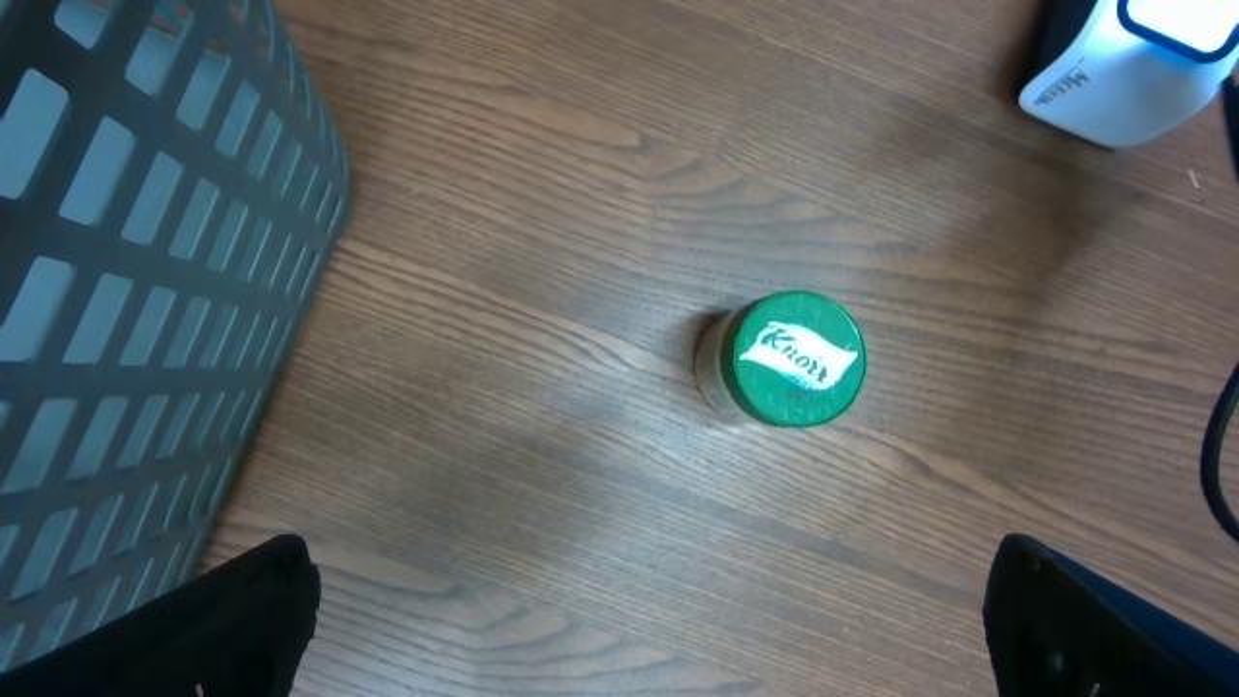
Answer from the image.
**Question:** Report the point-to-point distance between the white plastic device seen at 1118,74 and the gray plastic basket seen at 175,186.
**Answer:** 18.4 inches

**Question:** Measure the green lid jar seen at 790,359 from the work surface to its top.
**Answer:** 3.4 inches

